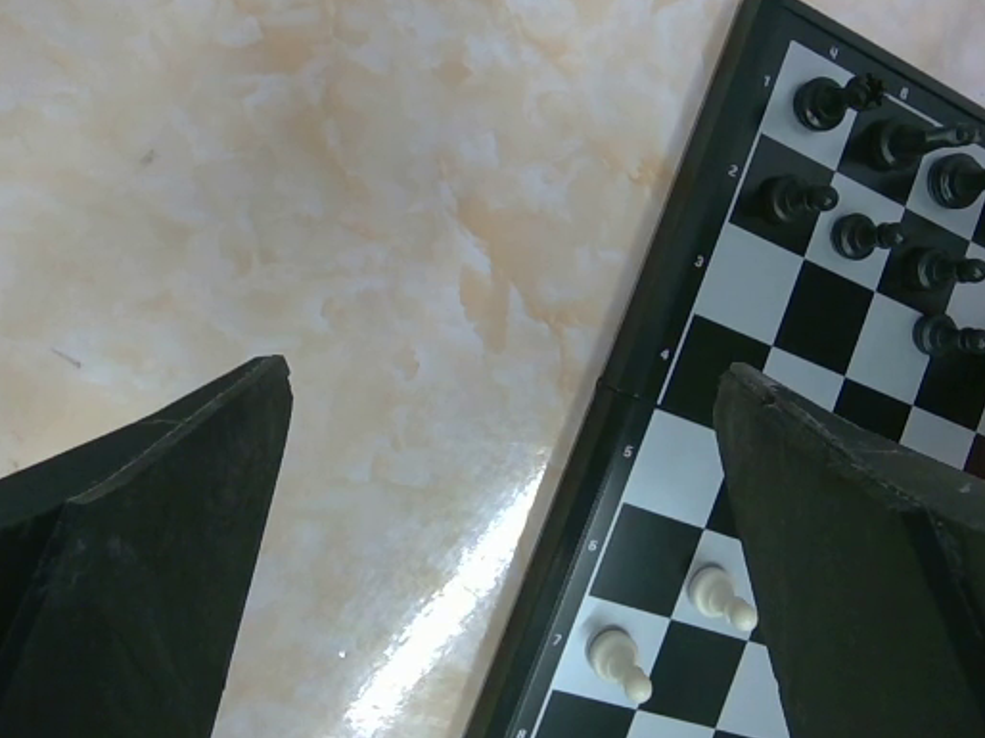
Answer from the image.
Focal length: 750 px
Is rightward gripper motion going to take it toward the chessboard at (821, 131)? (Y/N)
Y
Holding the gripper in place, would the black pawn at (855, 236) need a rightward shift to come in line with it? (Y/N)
N
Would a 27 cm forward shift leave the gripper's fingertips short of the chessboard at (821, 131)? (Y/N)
N
